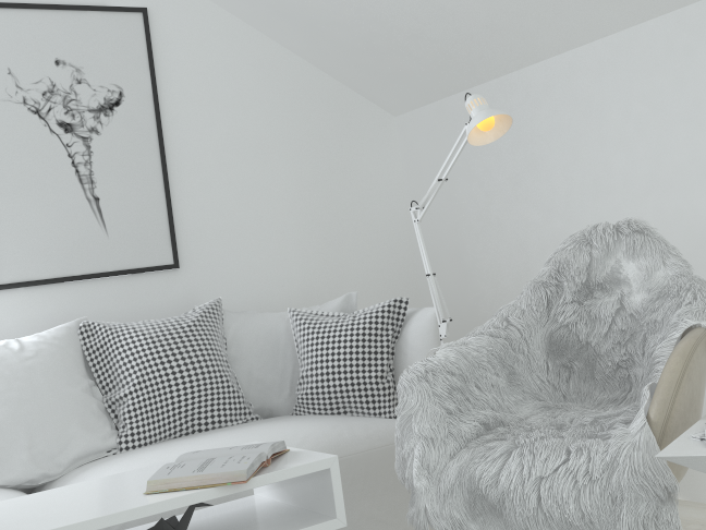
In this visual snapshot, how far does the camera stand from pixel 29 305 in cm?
365

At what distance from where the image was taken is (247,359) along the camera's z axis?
352 cm

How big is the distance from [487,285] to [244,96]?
51.8 inches

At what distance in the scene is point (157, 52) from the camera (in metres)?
3.96

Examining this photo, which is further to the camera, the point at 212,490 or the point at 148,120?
the point at 148,120

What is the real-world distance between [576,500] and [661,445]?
0.21 meters

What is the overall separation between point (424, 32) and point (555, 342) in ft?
5.14

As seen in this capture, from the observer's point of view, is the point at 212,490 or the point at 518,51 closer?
the point at 212,490

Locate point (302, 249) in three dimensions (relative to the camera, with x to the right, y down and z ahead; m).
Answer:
(-0.22, -0.07, 4.23)

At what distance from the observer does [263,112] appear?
13.7ft

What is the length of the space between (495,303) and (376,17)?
1.27 metres

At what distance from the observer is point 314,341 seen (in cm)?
338

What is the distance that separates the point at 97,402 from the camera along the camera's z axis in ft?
10.5

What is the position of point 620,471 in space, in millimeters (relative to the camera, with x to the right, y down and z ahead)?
(557, 429, 2012)

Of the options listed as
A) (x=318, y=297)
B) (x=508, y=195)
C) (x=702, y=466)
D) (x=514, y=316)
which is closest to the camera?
(x=702, y=466)

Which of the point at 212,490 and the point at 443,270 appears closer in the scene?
the point at 212,490

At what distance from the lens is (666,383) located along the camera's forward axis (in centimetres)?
205

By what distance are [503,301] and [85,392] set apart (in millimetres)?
1706

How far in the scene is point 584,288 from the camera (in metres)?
2.73

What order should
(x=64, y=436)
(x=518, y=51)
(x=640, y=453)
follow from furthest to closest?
(x=518, y=51) → (x=64, y=436) → (x=640, y=453)

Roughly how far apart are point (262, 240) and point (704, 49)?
198 centimetres

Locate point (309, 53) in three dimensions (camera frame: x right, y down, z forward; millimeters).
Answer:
(-190, -931, 4235)

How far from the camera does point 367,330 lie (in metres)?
3.34
